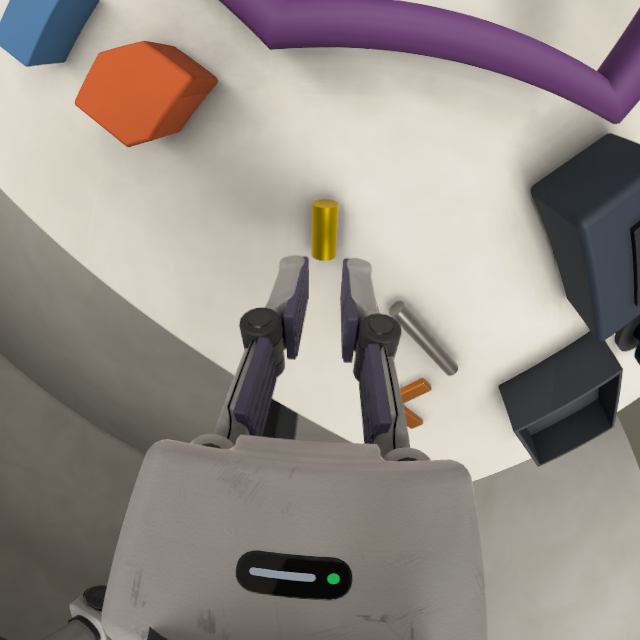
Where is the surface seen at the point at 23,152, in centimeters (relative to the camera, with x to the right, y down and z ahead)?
(-24.9, -14.1, 13.5)

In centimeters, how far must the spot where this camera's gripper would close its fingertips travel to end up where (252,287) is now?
10.0

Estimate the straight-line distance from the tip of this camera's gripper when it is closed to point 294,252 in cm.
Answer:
7.5

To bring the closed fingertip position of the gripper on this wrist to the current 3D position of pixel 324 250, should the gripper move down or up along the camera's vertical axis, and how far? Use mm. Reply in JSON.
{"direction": "up", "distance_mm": 31}

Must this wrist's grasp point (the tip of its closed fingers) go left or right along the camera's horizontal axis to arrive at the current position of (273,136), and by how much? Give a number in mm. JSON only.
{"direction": "left", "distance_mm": 28}

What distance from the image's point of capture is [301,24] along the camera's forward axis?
0.222ft

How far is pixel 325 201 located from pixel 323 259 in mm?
36

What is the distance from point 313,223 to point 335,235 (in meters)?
0.01

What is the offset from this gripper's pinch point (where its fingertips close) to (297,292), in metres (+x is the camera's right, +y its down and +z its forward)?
(-0.011, 0.000, -0.019)

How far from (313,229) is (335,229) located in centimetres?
1.3

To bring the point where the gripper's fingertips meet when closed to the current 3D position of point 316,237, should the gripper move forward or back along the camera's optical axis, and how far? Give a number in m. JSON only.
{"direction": "forward", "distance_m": 0.040}

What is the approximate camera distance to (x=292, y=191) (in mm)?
171

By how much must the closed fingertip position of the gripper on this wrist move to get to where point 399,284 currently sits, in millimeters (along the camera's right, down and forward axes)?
(55, -15, 75)

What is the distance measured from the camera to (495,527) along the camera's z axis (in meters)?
1.26

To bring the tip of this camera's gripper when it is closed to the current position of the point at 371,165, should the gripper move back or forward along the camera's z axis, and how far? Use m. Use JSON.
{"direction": "forward", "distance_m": 0.021}

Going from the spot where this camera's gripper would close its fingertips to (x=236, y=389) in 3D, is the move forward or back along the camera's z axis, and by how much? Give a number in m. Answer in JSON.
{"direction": "back", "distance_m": 0.054}

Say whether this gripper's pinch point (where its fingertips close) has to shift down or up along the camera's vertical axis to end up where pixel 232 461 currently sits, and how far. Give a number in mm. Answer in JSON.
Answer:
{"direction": "down", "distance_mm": 39}

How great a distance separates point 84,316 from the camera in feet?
4.80

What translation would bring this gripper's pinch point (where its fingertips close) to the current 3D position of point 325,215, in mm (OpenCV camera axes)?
(1, -49, 29)

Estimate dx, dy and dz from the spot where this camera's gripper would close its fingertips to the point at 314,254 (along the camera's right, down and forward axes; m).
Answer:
(-0.005, -0.030, 0.049)
